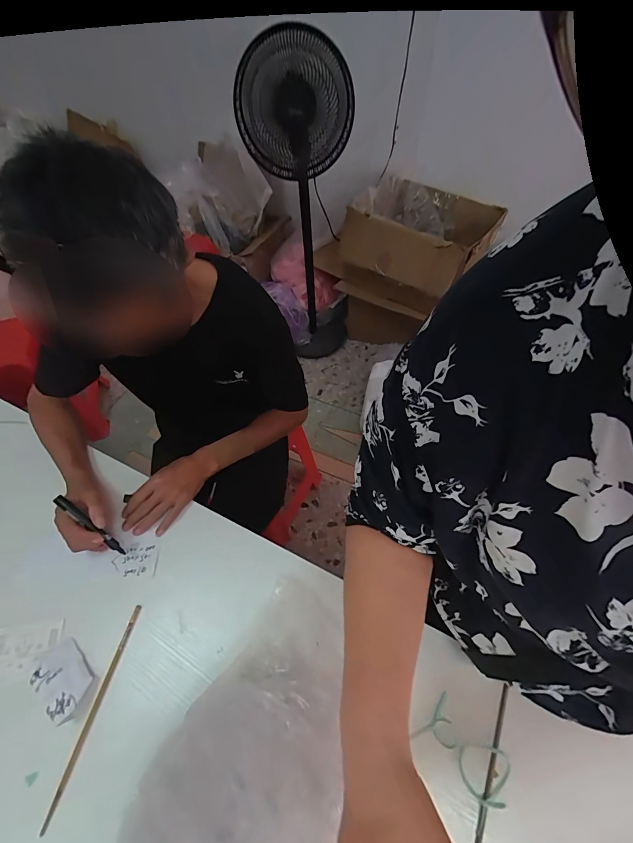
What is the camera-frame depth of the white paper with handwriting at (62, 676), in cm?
46.7
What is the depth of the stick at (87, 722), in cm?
45.5
